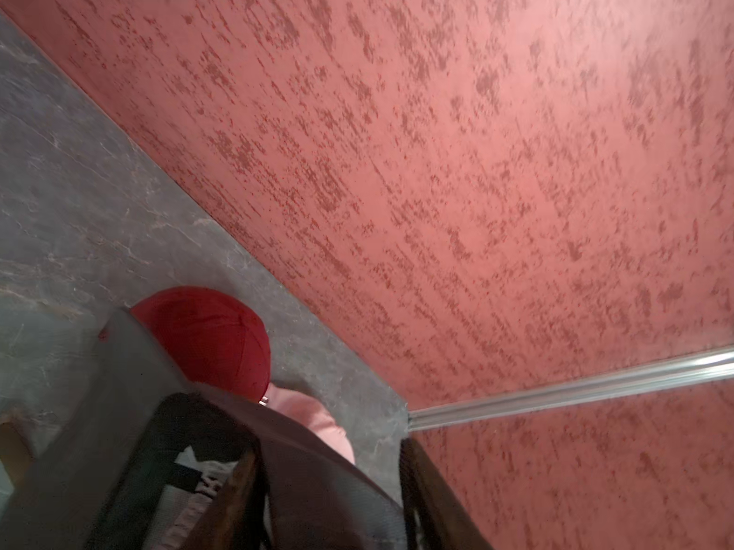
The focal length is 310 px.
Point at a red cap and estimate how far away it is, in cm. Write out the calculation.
Position in the image: (204, 327)
Endpoints: (130, 311), (270, 358)
Apparent span = √((270 - 130)² + (358 - 311)²) = 148 px
Physical span ≈ 16.2 cm
Depth = focal length · physical span / apparent span = 310 · 16.2 / 148 = 33.9 cm
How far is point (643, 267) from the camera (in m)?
0.47
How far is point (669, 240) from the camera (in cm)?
44.1
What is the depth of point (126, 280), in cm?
39.2
